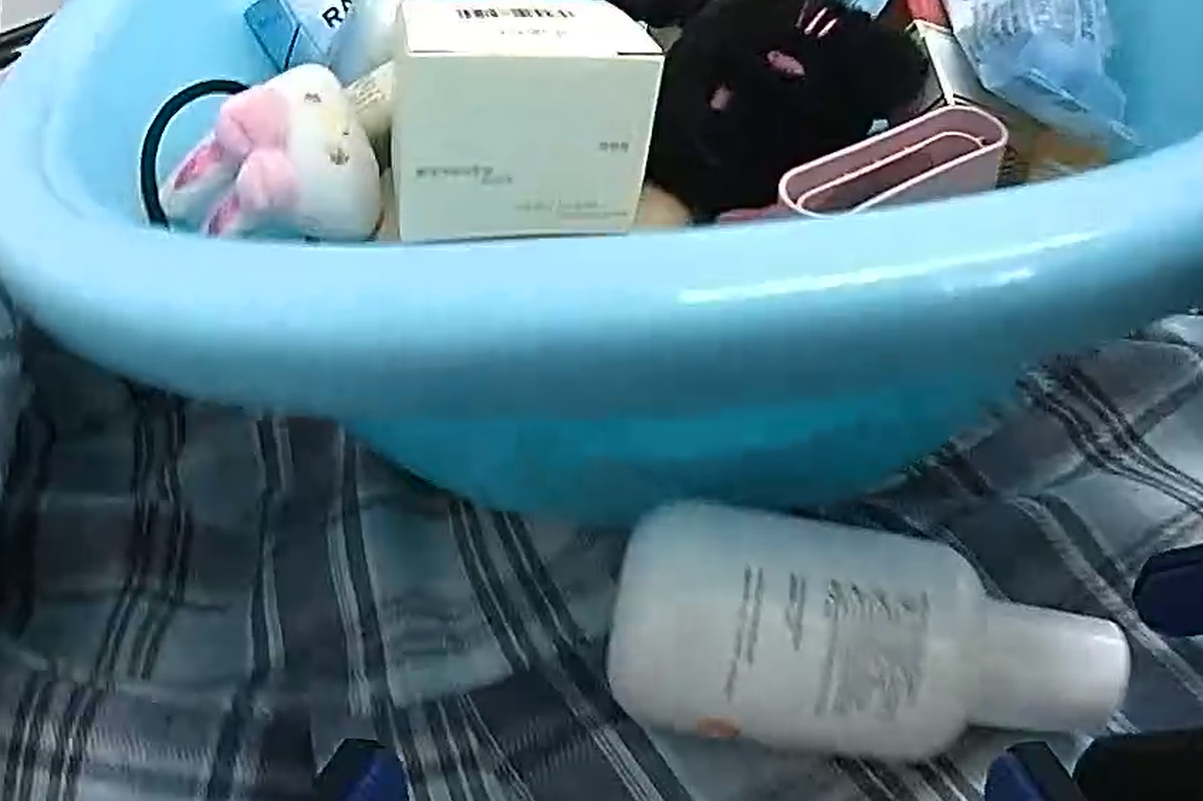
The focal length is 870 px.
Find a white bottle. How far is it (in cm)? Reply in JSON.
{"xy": [824, 628], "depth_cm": 13.8}
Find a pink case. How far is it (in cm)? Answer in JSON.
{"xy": [896, 166], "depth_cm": 17.8}
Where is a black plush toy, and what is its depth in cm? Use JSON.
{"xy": [770, 90], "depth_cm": 17.7}
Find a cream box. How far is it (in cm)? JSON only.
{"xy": [527, 124], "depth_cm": 15.5}
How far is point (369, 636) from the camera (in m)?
0.174
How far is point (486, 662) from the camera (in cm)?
17.5
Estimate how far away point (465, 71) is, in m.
0.143
